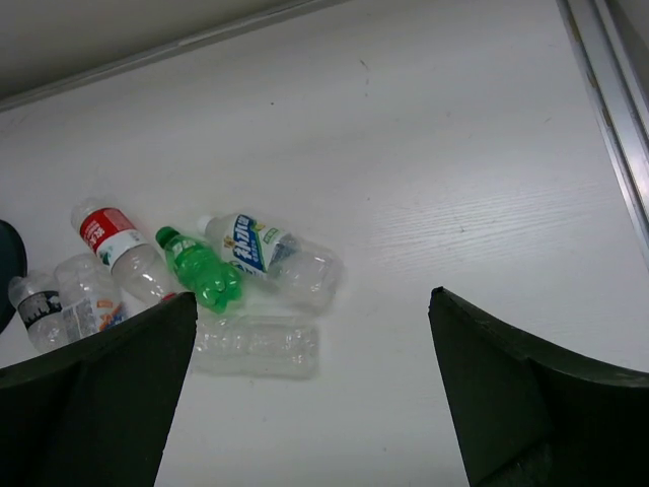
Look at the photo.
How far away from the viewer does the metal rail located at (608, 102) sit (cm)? From the lens, the metal rail located at (608, 102) is about 48.0 cm away.
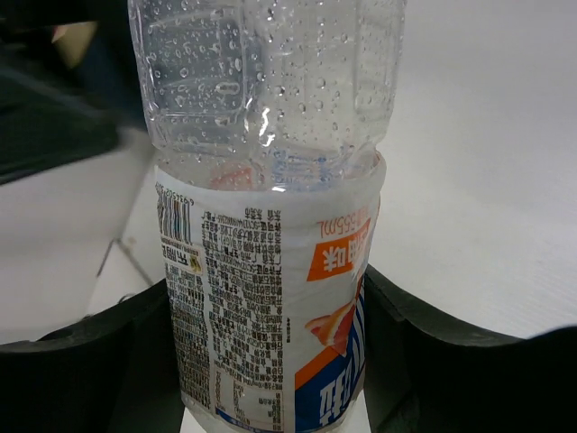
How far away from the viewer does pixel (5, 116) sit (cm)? From the lens, pixel (5, 116) is about 11.8 cm away.
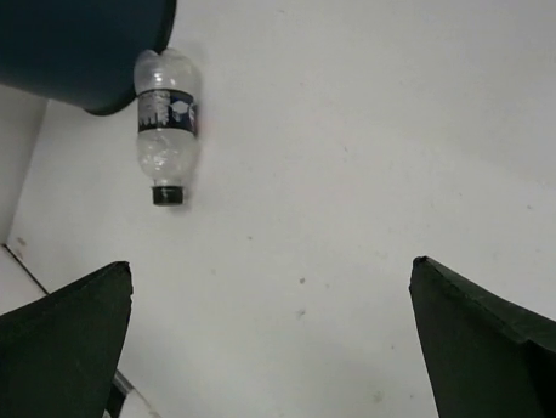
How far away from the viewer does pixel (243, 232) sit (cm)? From the lens, pixel (243, 232) is about 45.1 cm away.
